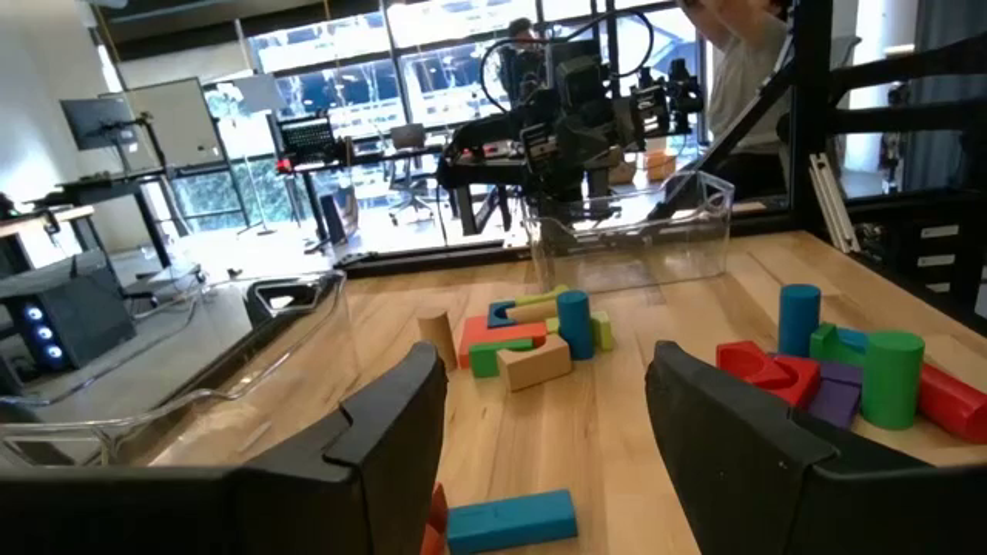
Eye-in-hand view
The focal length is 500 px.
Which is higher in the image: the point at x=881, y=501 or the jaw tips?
In the image, the jaw tips appear higher than the point at x=881, y=501.

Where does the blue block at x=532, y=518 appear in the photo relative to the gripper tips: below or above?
The blue block at x=532, y=518 appears below the gripper tips in the photo.

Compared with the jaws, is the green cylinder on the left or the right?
Easy: right.

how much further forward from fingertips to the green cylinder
0.174 metres along the approach axis.

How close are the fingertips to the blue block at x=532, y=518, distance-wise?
Close to 0.199 metres.

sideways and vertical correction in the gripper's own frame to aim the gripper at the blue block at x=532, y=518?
The gripper should go 0.008 metres to the right and 0.161 metres down.

